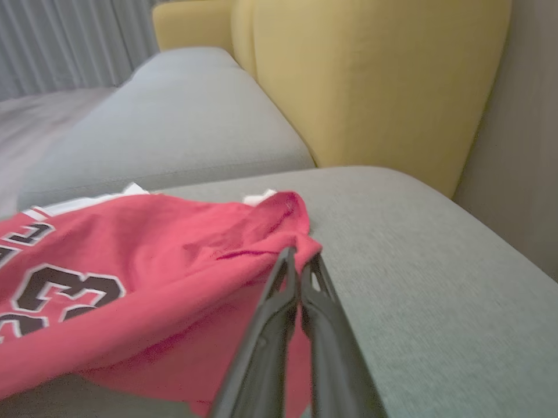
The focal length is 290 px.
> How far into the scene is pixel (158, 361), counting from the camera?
164 mm
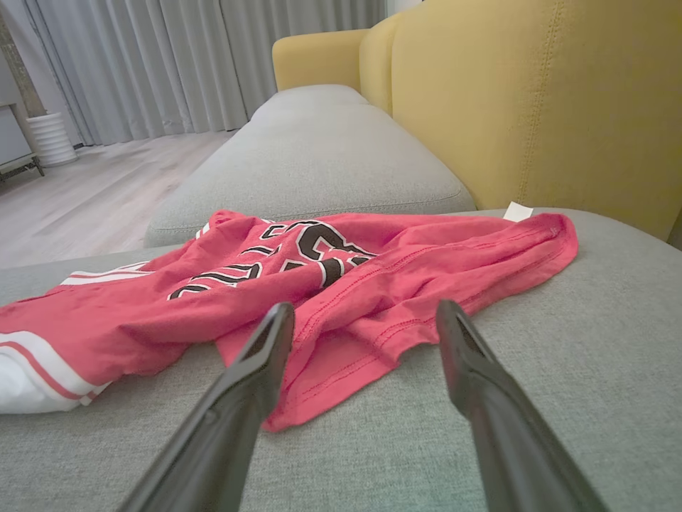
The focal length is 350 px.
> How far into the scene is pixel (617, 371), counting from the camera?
178 mm
